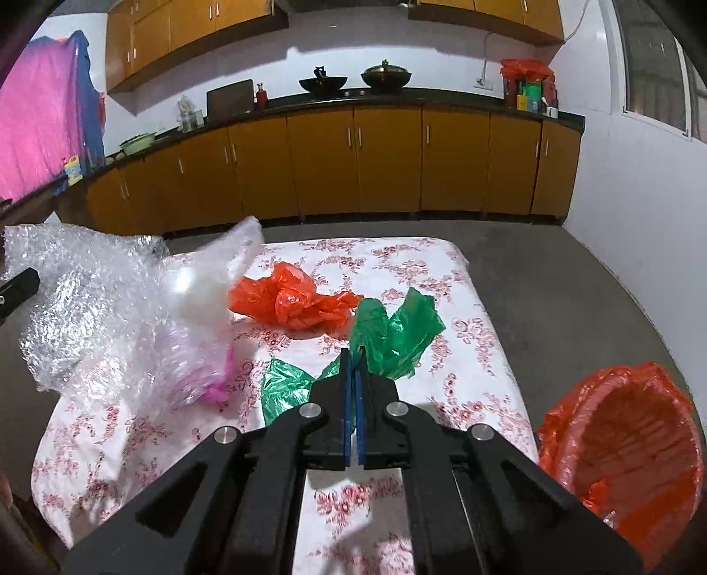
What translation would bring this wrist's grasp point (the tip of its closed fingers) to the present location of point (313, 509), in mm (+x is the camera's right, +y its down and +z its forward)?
(-29, 117, 11)

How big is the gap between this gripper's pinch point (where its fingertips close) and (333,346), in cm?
13.9

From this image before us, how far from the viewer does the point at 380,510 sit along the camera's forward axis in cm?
13.9

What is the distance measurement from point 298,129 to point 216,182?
2.097 feet

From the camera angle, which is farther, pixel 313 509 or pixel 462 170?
pixel 462 170

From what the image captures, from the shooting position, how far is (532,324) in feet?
2.96

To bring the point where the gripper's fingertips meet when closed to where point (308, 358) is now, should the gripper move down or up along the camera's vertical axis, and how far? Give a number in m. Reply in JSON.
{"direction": "down", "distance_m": 0.032}

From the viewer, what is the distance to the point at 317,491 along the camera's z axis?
153mm

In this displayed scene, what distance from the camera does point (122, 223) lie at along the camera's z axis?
1.27 meters

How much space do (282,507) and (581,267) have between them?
1.74 meters

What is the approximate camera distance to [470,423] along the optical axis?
0.18m

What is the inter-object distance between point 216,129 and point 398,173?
114.8cm

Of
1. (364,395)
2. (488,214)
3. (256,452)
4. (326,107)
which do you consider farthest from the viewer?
(488,214)

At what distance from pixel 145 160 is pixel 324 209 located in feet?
4.60

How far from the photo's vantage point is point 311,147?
139.6 cm

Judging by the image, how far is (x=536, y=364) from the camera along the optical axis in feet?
2.50

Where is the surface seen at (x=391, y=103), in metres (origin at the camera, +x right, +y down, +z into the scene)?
(0.208, -0.995, 1.222)

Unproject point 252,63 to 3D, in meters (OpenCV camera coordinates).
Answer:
(-0.767, -1.696, 1.434)

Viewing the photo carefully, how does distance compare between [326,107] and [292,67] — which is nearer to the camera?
[326,107]

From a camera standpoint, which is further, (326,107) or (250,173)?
(250,173)

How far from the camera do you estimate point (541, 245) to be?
136.6cm

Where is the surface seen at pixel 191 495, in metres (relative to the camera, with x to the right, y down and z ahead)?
(-0.041, 0.053, 0.044)

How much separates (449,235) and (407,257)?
122.8 cm

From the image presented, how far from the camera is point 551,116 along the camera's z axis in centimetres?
123.7

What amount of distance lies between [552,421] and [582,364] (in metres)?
0.86

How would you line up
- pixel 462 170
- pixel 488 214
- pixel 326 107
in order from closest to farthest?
pixel 326 107
pixel 462 170
pixel 488 214

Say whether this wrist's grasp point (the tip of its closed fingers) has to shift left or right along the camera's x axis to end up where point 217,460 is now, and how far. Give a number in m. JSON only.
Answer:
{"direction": "left", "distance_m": 0.036}
